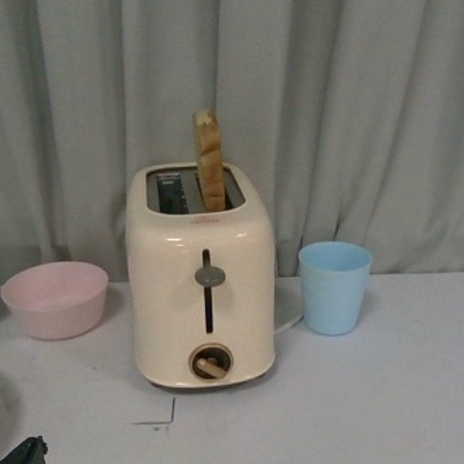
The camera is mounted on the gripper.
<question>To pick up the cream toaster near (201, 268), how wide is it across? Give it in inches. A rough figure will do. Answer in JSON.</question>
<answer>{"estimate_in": 5}</answer>
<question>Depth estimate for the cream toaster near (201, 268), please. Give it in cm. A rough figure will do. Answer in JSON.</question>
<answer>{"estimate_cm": 45}</answer>
